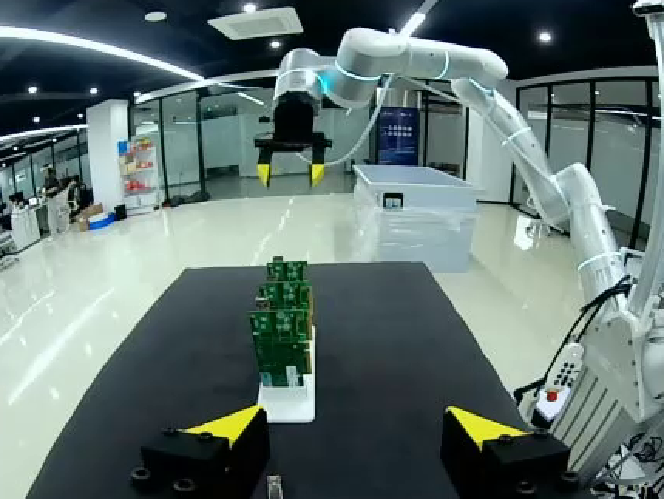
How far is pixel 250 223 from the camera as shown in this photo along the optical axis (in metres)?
4.354

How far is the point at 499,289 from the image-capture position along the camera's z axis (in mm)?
2471

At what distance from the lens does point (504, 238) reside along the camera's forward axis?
149.77 inches

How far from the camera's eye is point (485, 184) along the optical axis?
17.018 ft

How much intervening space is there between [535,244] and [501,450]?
4434 millimetres

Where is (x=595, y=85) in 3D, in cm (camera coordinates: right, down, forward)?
(351.8, -248.5, 298.9)

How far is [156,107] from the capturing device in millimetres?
5340

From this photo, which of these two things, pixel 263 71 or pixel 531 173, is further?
pixel 263 71

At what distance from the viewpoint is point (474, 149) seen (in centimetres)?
511.0

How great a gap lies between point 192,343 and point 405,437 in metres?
0.414

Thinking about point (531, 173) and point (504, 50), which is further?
point (504, 50)

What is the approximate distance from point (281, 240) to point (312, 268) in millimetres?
2746

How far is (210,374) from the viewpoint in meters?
0.470

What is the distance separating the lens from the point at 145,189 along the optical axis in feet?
17.769

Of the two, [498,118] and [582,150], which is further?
[582,150]

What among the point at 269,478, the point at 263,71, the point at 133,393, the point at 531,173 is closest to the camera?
the point at 269,478

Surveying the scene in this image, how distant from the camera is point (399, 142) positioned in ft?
16.565

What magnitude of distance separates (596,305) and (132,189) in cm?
669.0

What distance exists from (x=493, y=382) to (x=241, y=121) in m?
6.022

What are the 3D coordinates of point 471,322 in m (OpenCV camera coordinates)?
(0.942, 0.478, 2.012)

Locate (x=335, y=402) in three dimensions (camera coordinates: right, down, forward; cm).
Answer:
(0.2, 21.1, 41.7)

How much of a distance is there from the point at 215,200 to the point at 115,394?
222.08 inches

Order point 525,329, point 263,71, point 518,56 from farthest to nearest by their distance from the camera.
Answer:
1. point 263,71
2. point 518,56
3. point 525,329
